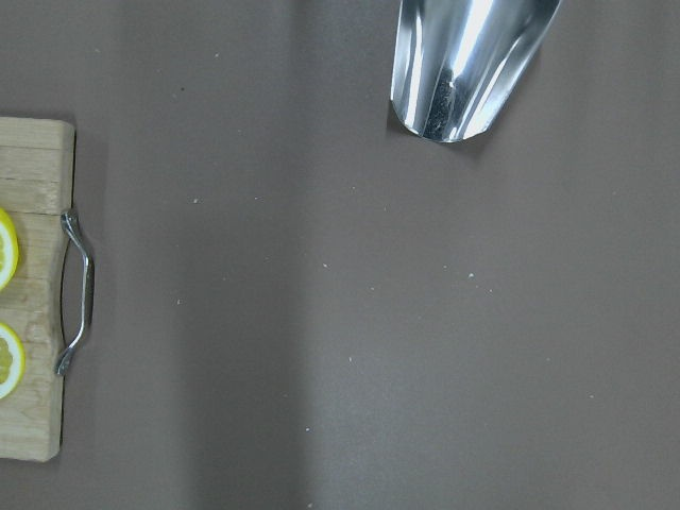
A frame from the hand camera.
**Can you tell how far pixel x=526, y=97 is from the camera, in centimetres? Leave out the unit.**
34.1

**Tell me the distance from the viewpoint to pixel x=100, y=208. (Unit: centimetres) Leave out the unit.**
35.3

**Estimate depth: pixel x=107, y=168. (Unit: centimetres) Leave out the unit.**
35.2

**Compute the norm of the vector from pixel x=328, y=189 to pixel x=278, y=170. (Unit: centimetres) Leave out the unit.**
3.8

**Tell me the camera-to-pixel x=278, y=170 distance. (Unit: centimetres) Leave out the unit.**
34.8

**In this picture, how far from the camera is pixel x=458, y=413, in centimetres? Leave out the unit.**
35.1

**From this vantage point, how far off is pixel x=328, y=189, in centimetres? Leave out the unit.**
34.8

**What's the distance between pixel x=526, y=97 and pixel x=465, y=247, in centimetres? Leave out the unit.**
11.2

